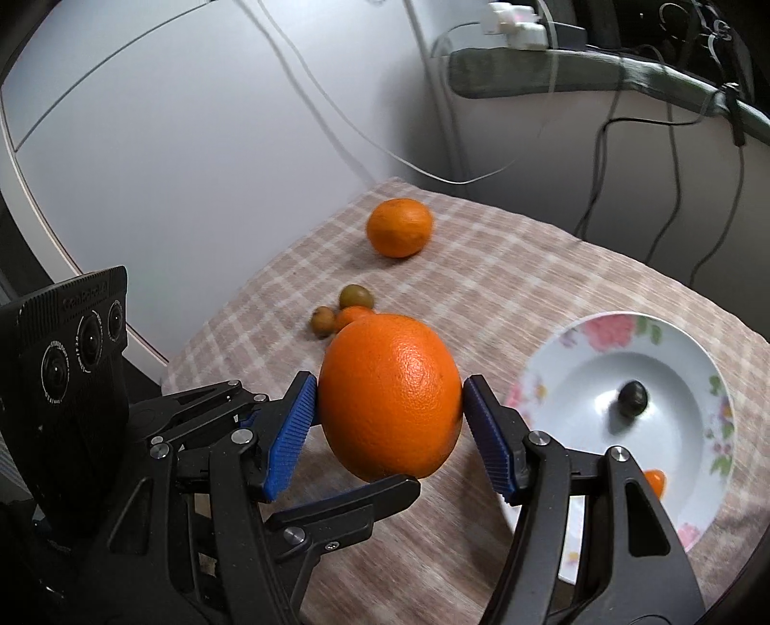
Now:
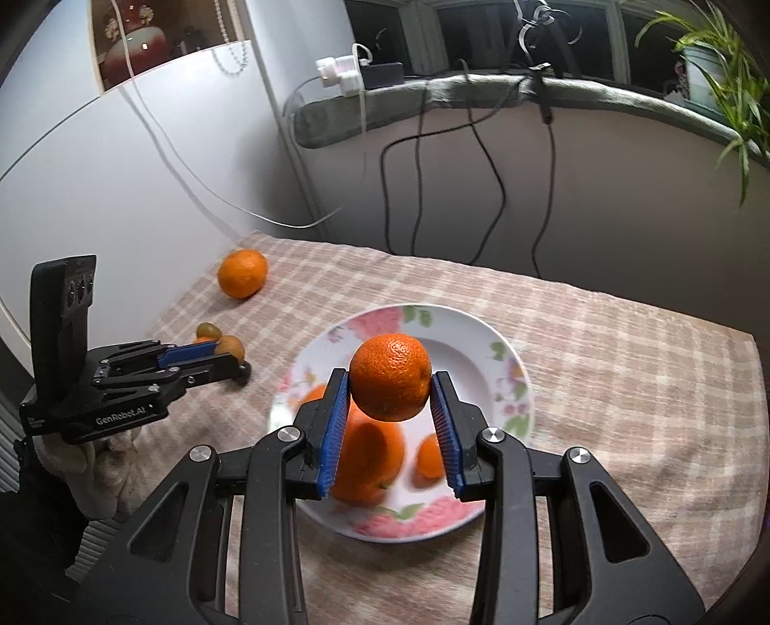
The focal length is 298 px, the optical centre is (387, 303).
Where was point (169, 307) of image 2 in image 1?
[283, 253]
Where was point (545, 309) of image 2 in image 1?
[724, 340]
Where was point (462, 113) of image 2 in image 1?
[660, 105]
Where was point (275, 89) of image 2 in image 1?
[423, 26]
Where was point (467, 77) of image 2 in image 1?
[664, 68]
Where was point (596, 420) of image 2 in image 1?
[747, 463]
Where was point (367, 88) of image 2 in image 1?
[548, 46]
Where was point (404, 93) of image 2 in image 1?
[595, 63]
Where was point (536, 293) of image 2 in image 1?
[717, 320]
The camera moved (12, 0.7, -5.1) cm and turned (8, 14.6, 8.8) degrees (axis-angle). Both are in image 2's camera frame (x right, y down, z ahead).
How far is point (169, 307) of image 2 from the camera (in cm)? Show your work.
In image 1: (283, 253)
Lens distortion: too large to triangulate
Depth ≈ 40.8 cm
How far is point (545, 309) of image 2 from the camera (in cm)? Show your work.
In image 1: (724, 340)
Lens distortion: too large to triangulate
Depth ≈ 24.9 cm
